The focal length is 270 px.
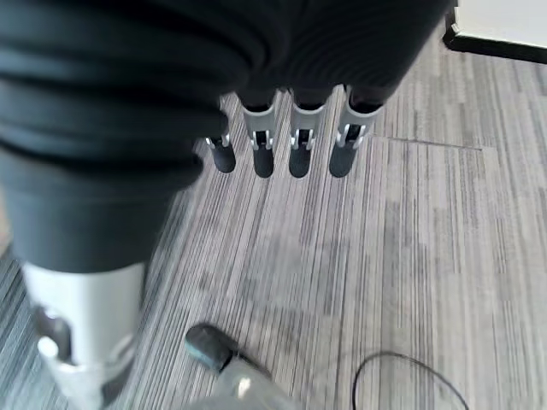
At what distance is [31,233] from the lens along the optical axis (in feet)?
0.20

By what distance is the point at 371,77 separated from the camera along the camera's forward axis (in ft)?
0.26

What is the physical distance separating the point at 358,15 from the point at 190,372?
0.55m

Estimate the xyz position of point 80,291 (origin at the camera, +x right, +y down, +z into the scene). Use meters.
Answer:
(-0.046, 0.019, 0.069)

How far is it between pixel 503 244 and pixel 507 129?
321 mm

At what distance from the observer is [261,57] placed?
0.218ft

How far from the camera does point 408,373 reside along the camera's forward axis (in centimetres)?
47.6

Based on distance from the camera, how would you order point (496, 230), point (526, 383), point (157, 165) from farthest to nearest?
point (496, 230) > point (526, 383) > point (157, 165)

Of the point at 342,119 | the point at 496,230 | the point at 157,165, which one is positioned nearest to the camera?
the point at 157,165

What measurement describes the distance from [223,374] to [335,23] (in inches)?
20.04

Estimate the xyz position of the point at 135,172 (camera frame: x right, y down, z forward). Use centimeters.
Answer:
(-2.9, -1.0, 6.2)

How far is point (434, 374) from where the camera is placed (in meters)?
0.47

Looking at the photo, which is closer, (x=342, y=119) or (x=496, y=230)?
(x=342, y=119)

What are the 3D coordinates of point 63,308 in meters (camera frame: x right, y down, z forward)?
(-0.051, 0.024, 0.070)

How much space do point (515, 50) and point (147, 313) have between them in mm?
1193

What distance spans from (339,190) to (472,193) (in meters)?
0.29

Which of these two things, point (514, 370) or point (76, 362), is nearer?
point (76, 362)

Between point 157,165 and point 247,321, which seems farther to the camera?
point 247,321

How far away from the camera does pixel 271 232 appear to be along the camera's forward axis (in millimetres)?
580

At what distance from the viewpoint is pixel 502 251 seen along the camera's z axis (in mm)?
548

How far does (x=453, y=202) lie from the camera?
1.962 feet

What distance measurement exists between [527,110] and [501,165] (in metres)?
0.21

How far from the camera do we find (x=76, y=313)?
0.234 ft
